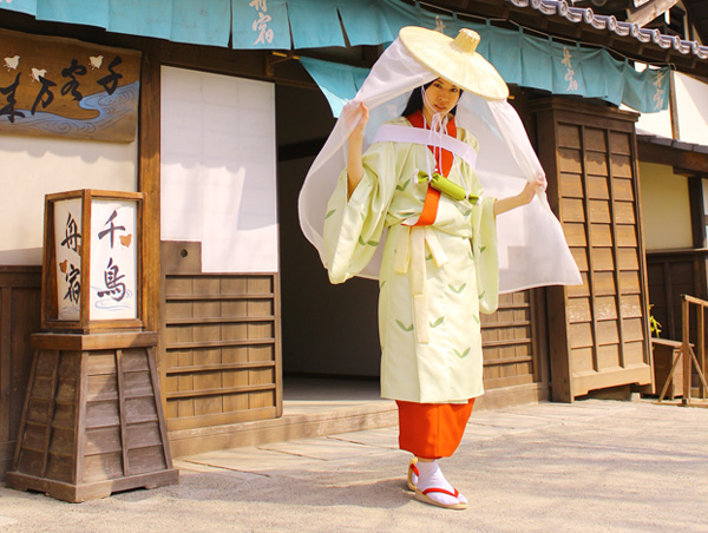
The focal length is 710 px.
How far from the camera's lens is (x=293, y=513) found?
333 centimetres

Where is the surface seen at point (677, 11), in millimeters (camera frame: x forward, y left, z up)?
(12430, -5676, 4477)

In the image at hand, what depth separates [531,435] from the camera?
17.9 feet

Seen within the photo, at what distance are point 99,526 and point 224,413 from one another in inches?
73.2

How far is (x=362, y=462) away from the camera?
4520mm

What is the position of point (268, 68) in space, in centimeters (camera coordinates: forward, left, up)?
(533, 64, 149)

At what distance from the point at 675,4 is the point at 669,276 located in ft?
16.7

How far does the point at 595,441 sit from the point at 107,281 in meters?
3.61

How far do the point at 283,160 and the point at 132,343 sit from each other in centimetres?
595

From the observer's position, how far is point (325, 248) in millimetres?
3680

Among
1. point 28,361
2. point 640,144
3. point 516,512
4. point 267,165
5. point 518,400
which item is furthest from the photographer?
point 640,144

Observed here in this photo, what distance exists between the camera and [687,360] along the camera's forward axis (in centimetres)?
773

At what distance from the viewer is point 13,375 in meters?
4.12

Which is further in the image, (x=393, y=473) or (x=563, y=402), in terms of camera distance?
(x=563, y=402)

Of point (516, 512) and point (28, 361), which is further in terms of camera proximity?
point (28, 361)

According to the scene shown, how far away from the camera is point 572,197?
24.1ft

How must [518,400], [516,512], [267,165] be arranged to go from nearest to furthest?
[516,512]
[267,165]
[518,400]

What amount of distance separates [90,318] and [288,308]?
6180 mm

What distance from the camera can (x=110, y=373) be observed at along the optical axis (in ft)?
12.5

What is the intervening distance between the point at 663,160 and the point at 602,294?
2.75m

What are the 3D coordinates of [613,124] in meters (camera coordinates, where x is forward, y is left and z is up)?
(7.80, -2.85, 1.56)

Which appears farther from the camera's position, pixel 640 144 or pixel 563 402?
pixel 640 144

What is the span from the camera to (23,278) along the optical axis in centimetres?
418
